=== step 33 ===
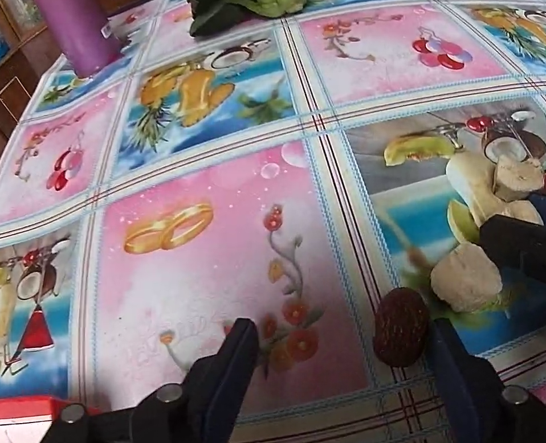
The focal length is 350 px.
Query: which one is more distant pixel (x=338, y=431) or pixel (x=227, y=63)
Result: Pixel (x=227, y=63).
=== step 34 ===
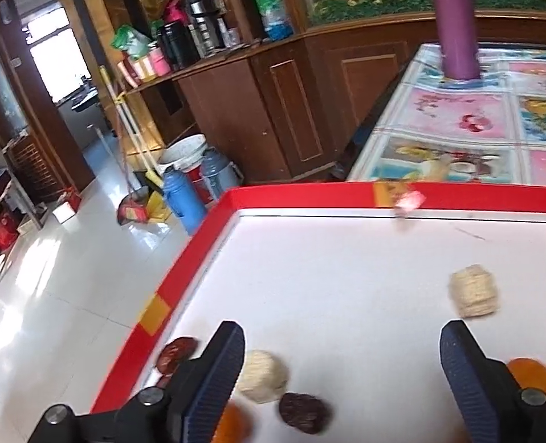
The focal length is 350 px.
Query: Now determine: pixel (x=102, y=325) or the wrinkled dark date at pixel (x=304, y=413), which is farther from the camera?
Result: Pixel (x=102, y=325).
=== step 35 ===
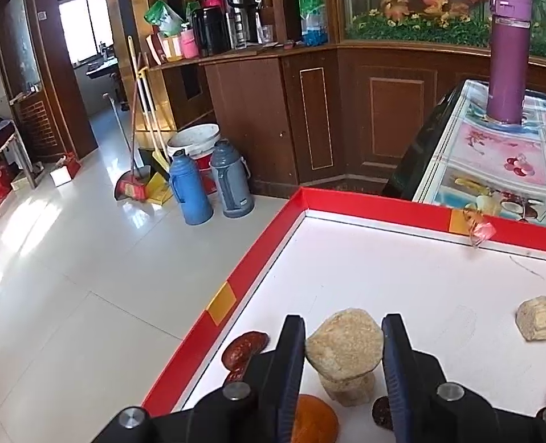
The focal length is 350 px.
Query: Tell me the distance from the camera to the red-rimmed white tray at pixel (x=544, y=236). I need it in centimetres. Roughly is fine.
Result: 20 cm.
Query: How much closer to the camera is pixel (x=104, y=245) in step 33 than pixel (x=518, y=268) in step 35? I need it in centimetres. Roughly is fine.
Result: 3 cm.
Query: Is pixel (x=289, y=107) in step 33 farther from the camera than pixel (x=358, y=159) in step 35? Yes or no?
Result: No.
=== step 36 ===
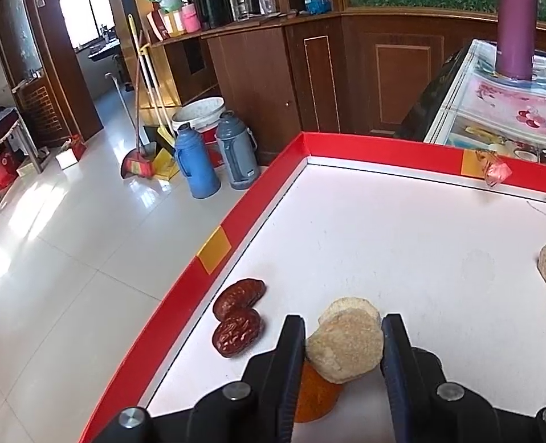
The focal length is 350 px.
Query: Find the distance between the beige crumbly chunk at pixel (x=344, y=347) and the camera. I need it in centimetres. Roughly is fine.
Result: 11 cm.
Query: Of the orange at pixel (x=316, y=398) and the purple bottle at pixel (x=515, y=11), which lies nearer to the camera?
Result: The orange.
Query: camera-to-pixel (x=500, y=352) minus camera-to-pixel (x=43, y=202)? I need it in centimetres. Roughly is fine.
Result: -214 cm.
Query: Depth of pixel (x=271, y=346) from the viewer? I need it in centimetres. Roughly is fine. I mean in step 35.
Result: 20 cm.
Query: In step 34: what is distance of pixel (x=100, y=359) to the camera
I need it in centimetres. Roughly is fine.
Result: 130 cm.
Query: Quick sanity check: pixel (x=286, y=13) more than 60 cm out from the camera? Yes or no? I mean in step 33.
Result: No.
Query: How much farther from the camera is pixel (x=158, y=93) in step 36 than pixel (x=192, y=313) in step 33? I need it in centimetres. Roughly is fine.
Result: 172 cm.
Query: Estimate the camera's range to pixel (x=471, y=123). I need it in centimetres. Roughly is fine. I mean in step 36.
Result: 30 cm.
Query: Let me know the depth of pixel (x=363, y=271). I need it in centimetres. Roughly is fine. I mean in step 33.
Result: 14 cm.
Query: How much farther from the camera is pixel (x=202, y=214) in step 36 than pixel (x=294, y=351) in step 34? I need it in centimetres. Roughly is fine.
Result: 140 cm.
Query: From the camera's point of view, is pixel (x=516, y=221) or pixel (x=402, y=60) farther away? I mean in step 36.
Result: Pixel (x=402, y=60).
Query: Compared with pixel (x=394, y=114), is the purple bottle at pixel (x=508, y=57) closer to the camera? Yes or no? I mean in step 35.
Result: Yes.
